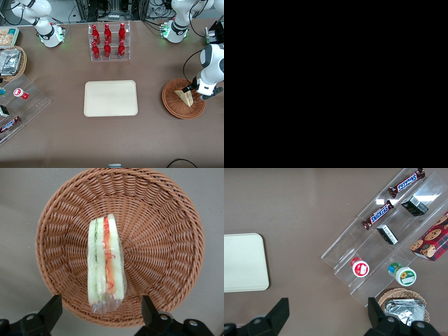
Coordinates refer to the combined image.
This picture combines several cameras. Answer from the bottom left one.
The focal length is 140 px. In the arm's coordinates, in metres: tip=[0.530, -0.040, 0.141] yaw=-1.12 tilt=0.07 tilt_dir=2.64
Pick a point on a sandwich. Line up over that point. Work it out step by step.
Sandwich: pixel (104, 262)
Spot straight below the gripper: (104, 292)
Gap right in the image ≈ 0.000 m
Gap up in the image ≈ 0.034 m
Image right, in the arm's axes = (cos(yaw), sin(yaw)) = (cos(-1.12), sin(-1.12)) = (0.436, -0.900)
Image up, in the arm's axes = (-sin(yaw), cos(yaw)) = (0.900, 0.436)
Move = gap right × image right + gap up × image up = 0.000 × (0.436, -0.900) + 0.034 × (0.900, 0.436) = (0.031, 0.015) m
Goal = tip + move = (0.530, -0.040) + (0.031, 0.015) = (0.561, -0.025) m
Distance to move = √(0.031² + 0.015²) = 0.034 m
Lined up before moving (within 0.02 m)? 0.034 ≥ 0.02, so no
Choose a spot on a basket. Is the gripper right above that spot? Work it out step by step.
Basket: pixel (164, 237)
Spot straight below the gripper: (104, 292)
Gap right in the image ≈ 0.108 m
Gap up in the image ≈ 0.060 m
Image right, in the arm's axes = (cos(yaw), sin(yaw)) = (cos(-1.12), sin(-1.12)) = (0.436, -0.900)
Image up, in the arm's axes = (-sin(yaw), cos(yaw)) = (0.900, 0.436)
Move = gap right × image right + gap up × image up = 0.108 × (0.436, -0.900) + 0.060 × (0.900, 0.436) = (0.101, -0.071) m
Goal = tip + move = (0.530, -0.040) + (0.101, -0.071) = (0.631, -0.111) m
Distance to move = √(0.101² + (-0.071)²) = 0.123 m
Lined up (within 0.02 m)? 0.123 ≥ 0.02, so no
